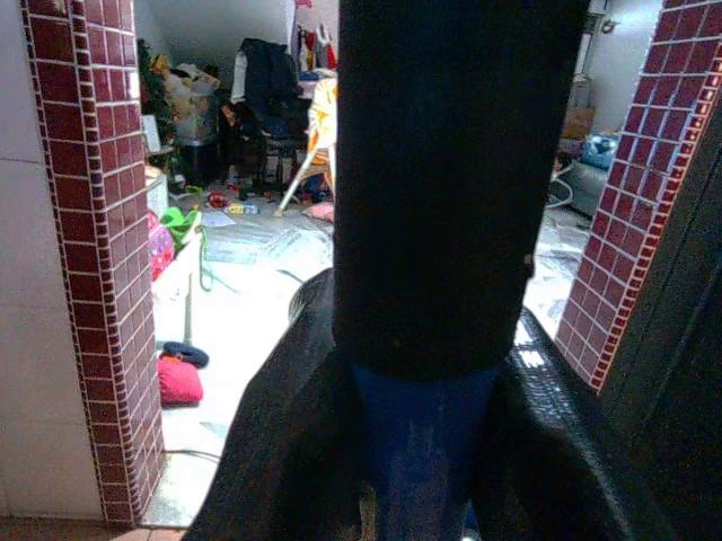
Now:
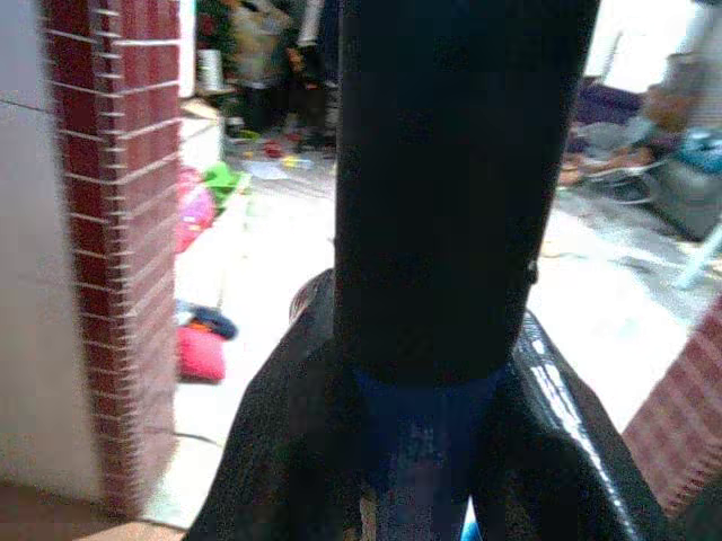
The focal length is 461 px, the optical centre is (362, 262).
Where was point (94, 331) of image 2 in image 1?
[89, 344]
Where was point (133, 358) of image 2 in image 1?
[125, 365]
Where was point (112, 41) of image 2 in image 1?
[90, 103]
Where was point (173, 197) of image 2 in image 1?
[144, 224]
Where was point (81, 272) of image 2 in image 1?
[75, 291]
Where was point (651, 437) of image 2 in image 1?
hidden
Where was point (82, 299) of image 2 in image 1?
[79, 316]
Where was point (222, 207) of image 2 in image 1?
[182, 244]
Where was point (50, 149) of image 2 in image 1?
[45, 192]
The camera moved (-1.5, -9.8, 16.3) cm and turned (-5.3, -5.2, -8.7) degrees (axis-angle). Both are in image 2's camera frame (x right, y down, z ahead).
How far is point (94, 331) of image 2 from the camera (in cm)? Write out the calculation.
Match in image 1: (89, 344)
Lens distortion: small
With the camera's turn undone = (89, 344) rotated by (5.3, 5.2, 8.7) degrees = (139, 261)
Shift in y = 261 - 331 = -70 px
Pixels from centre = 261 - 262 = -1 px
Depth = (focal length · move down - pixels from centre · move ahead) / shift = (461 · (-9.8) - (-1) · 16.3) / (-70) = (-4517.8 - (-16.3)) / (-70) = -4501.5 / (-70) = 64.3 cm
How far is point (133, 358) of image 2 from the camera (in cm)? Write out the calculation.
Match in image 1: (125, 365)
Lens distortion: small
With the camera's turn undone = (125, 365) rotated by (5.3, 5.2, 8.7) degrees = (169, 286)
Shift in y = 286 - 358 = -72 px
Pixels from centre = 286 - 262 = 24 px
Depth = (focal length · move down - pixels from centre · move ahead) / shift = (461 · (-9.8) - 24 · 16.3) / (-72) = (-4517.8 - 391.2) / (-72) = -4909 / (-72) = 68.2 cm
